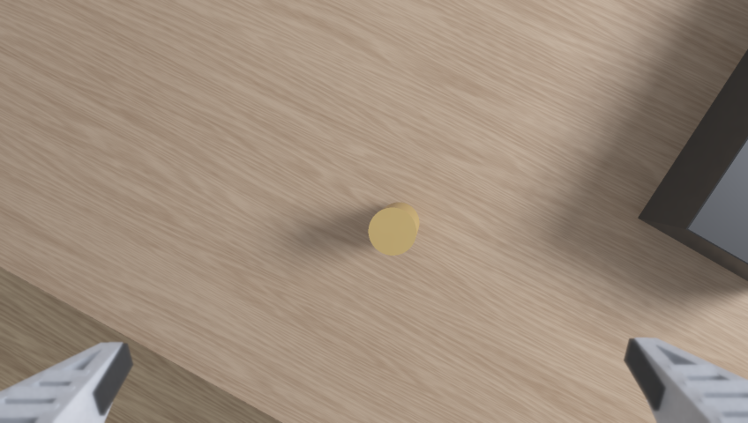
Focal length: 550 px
[request] How far is the cylinder from my fingertips, in m?
[reply] About 0.272 metres.
[request] I need to center on the spot at (700, 244). Shift left or right?
[reply] Right.
[request] side-to-side offset of the spot at (329, 319) from fingertips
Answer in m.
[reply] 0.039 metres left.
[request] Determine if the end effector, advanced 0.1 metres along its pointing direction, would still be short of the spot at (700, 244).
[reply] Yes.
[request] State whether the spot at (594, 233) appears left or right of the gripper.
[reply] Right.
[request] Give me the range from the camera to the spot at (594, 233). Answer in m.
[reply] About 0.438 metres.
[request] How much approach distance remains between the fingertips and the spot at (329, 319), in m?
[reply] About 0.287 metres.
